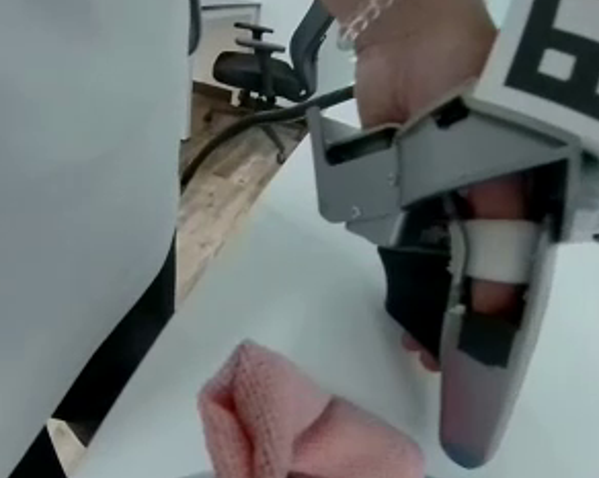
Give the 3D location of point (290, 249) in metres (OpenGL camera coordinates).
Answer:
(-0.006, -0.007, -0.213)

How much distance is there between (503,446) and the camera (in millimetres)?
144

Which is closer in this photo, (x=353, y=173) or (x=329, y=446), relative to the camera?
(x=329, y=446)

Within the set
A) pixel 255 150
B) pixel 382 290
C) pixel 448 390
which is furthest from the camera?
pixel 255 150

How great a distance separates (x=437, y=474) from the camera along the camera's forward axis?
123 mm

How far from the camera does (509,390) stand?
94mm

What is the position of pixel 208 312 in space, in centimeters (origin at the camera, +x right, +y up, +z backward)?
(-5.0, -3.9, -16.1)

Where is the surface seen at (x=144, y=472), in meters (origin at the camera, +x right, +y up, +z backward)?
(-0.064, -0.096, -0.094)

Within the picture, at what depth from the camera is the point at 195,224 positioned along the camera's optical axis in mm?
1402

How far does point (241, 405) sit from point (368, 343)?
0.346 feet

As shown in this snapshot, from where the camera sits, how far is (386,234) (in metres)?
0.140

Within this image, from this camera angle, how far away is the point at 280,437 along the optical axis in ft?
0.271

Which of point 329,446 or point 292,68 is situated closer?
point 329,446

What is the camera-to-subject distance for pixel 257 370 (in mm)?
93

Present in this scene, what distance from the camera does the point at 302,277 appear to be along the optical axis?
0.643 ft

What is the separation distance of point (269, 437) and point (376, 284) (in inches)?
5.68

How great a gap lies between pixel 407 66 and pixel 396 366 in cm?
14.8

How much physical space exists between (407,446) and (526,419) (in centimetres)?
12.0

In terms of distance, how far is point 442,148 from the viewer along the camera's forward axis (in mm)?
97

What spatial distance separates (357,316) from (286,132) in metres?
2.144

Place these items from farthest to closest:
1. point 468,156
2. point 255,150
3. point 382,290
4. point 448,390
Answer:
point 255,150
point 382,290
point 448,390
point 468,156

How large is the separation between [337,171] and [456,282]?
73 millimetres

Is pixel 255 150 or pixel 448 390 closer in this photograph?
pixel 448 390
